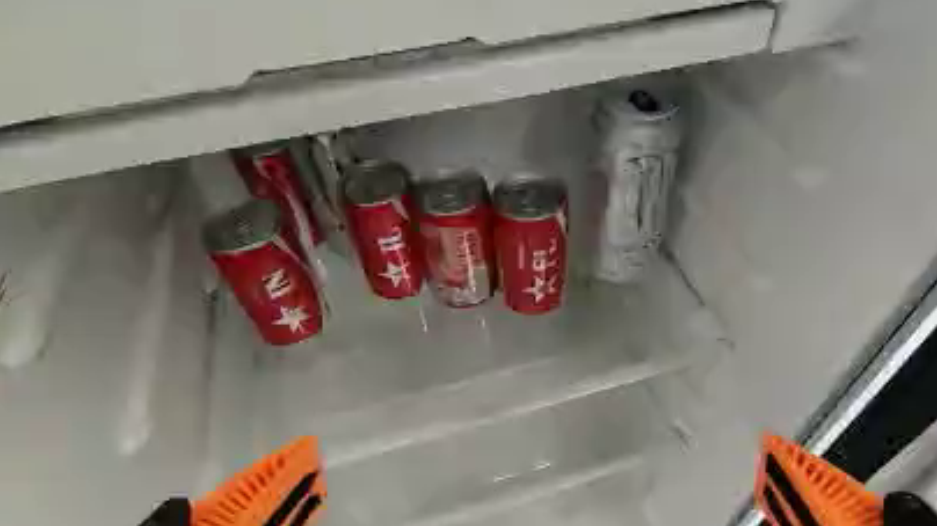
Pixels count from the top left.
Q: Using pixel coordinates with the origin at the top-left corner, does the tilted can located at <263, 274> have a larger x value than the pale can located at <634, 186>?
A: No
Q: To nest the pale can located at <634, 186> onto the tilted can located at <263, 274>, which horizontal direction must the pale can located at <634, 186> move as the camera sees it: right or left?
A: Left
